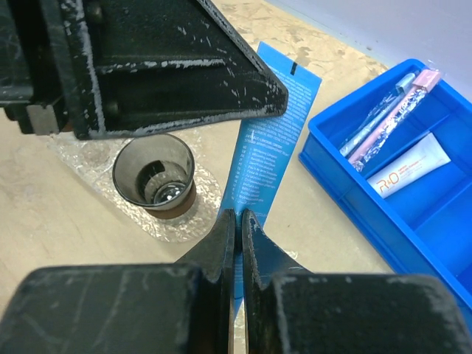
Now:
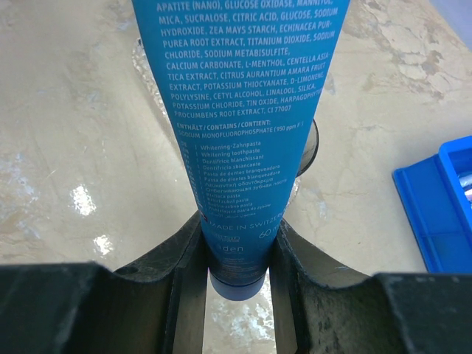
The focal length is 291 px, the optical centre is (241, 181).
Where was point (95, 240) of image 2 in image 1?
hidden
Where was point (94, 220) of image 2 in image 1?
hidden
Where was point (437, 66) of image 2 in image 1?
[308, 57]
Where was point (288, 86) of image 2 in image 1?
moved
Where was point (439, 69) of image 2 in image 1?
[310, 60]
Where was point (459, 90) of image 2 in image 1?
[333, 69]
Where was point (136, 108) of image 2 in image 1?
[66, 187]
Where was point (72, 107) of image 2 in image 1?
[12, 206]
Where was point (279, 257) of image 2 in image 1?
on the gripper
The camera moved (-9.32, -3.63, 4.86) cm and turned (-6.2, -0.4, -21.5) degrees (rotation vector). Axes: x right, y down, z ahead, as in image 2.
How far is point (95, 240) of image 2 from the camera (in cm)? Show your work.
Same point in image 1: hidden, so can't triangulate
Depth ≈ 30.5 cm
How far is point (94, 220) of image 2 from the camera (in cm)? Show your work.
Same point in image 1: hidden, so can't triangulate
Depth ≈ 30.9 cm
